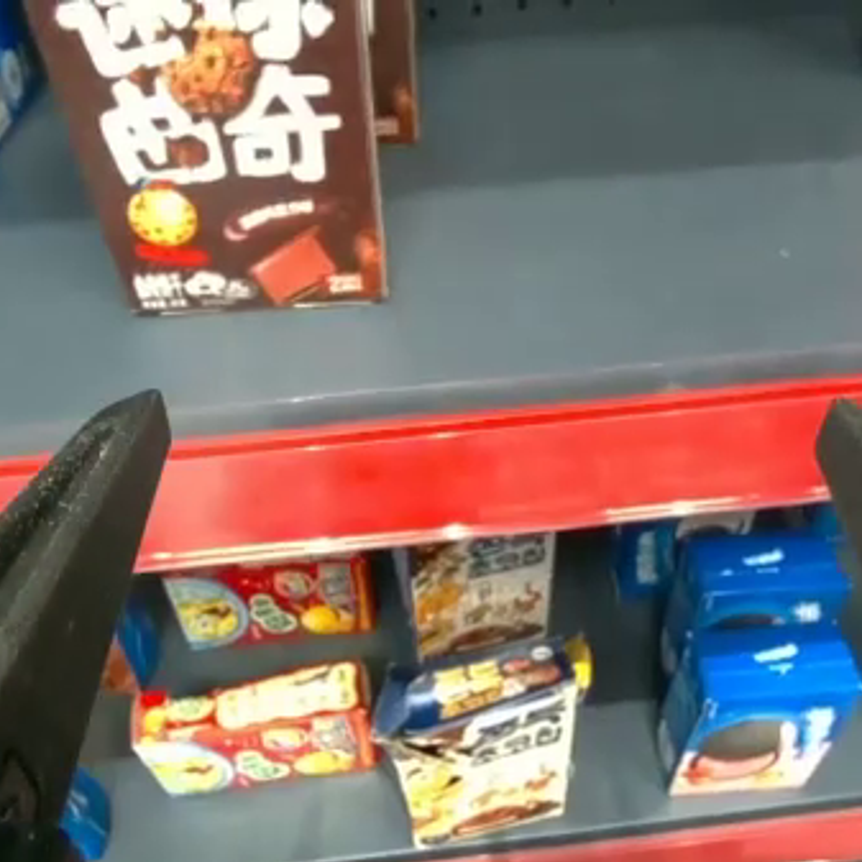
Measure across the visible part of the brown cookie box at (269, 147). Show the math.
Physical size ≈ 8.9 cm
Opposite edges: (79, 159), (375, 141)
Apparent size = √((375 - 79)² + (159 - 141)²) = 297 px
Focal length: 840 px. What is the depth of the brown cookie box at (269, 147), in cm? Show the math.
Distance = focal length × physical size / apparent size = 840 × 8.9 / 297 = 25.2 cm
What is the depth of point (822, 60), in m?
0.406
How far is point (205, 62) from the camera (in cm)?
23.4
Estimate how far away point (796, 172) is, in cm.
33.6
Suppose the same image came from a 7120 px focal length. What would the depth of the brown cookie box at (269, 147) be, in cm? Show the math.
Distance = focal length × physical size / apparent size = 7120 × 8.9 / 297 = 213.4 cm
